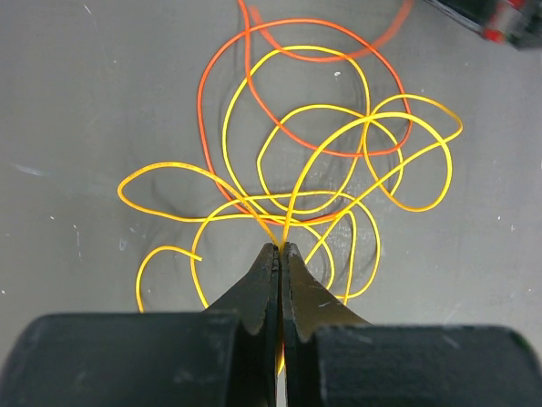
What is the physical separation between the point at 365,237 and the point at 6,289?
0.216 meters

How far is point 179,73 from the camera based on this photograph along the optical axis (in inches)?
7.96

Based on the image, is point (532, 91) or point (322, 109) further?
point (532, 91)

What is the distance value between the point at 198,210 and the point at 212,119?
0.055m

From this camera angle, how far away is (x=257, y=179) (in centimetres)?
22.0

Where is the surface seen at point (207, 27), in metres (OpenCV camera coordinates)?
(-0.036, -0.099, 0.202)

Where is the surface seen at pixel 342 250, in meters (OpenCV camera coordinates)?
(0.048, 0.032, 0.240)

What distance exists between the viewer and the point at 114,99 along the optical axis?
0.196 meters

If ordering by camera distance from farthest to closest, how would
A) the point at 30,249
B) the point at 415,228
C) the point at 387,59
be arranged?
the point at 415,228, the point at 387,59, the point at 30,249

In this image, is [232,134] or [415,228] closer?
[232,134]

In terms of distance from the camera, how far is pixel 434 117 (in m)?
0.244

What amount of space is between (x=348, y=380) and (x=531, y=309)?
342 mm

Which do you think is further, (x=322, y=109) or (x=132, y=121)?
(x=322, y=109)

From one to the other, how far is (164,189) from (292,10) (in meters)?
0.131

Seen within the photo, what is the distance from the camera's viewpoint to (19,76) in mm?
185

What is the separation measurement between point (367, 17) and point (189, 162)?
144 mm

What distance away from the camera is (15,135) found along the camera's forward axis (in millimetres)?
188

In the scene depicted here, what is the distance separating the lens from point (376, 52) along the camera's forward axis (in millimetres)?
228

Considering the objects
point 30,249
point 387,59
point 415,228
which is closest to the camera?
point 30,249

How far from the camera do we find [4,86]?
0.184 metres

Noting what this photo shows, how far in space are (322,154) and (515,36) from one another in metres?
0.114

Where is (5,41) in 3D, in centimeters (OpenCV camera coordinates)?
(-13.4, -8.2, 18.2)

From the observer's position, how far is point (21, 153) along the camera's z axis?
0.621 ft
